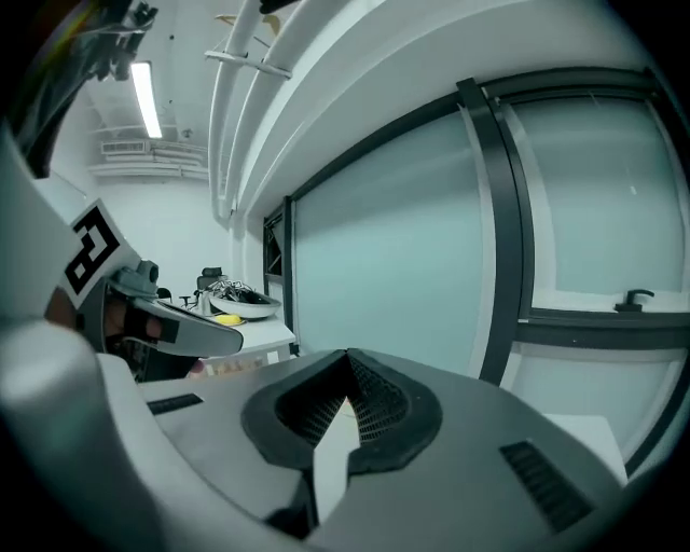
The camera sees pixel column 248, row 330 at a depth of 27.8 inches.
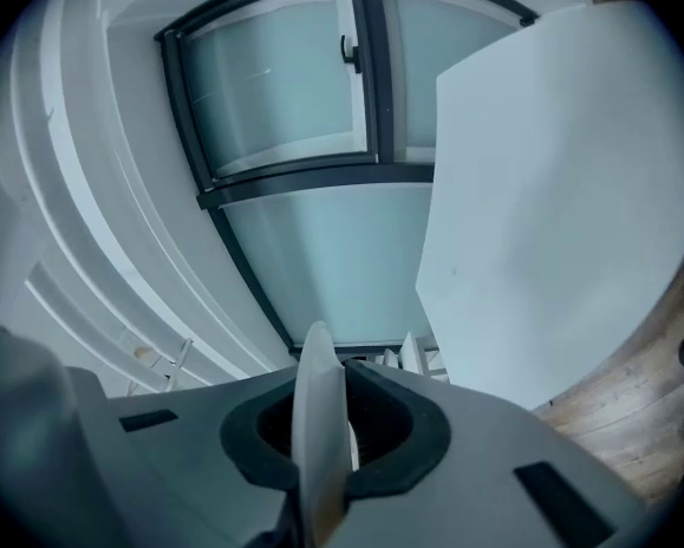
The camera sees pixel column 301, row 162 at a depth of 26.7 inches.
